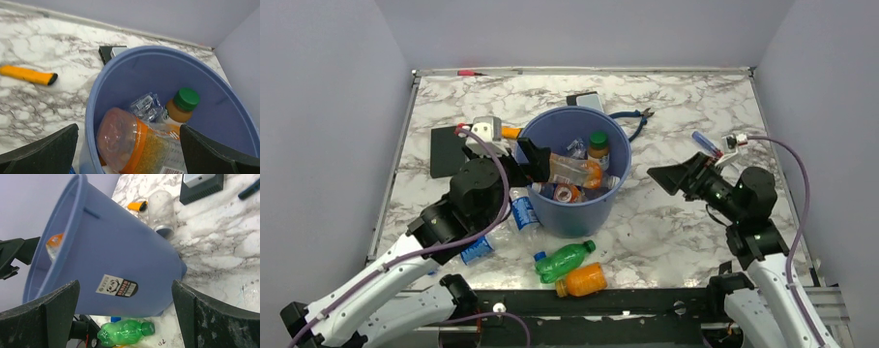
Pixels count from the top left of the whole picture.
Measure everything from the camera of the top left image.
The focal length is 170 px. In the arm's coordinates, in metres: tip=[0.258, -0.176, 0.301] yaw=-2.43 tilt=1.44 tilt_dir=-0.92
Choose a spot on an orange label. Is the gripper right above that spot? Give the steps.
Orange label: pixel (140, 148)
Going straight down, the gripper lands at: (104, 153)
Offset right in the picture ≈ 0.028 m
Offset up in the picture ≈ -0.003 m
Picture right, in the arm's axes = (cos(yaw), sin(yaw)) = (cos(-2.43), sin(-2.43)) = (-0.757, -0.653)
Picture up, in the arm's axes = (-sin(yaw), cos(yaw)) = (0.653, -0.757)
Move = offset right × picture right + offset up × picture up = 0.028 × (-0.757, -0.653) + (-0.003) × (0.653, -0.757) = (-0.023, -0.016) m
Target = tip + move = (0.258, -0.176) + (-0.023, -0.016) = (0.235, -0.192) m
Distance to move = √((-0.023)² + (-0.016)²) = 0.028 m
Lined up (within 0.02 m)? 0.028 ≥ 0.02, so no
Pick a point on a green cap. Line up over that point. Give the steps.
Green cap: pixel (180, 107)
Going straight down, the gripper lands at: (104, 153)
Offset right in the picture ≈ 0.118 m
Offset up in the picture ≈ 0.087 m
Picture right, in the arm's axes = (cos(yaw), sin(yaw)) = (cos(-2.43), sin(-2.43)) = (-0.757, -0.653)
Picture up, in the arm's axes = (-sin(yaw), cos(yaw)) = (0.653, -0.757)
Move = offset right × picture right + offset up × picture up = 0.118 × (-0.757, -0.653) + 0.087 × (0.653, -0.757) = (-0.033, -0.143) m
Target = tip + move = (0.258, -0.176) + (-0.033, -0.143) = (0.225, -0.319) m
Distance to move = √((-0.033)² + (-0.143)²) = 0.147 m
Lined up before the move (within 0.02 m)? 0.147 ≥ 0.02, so no
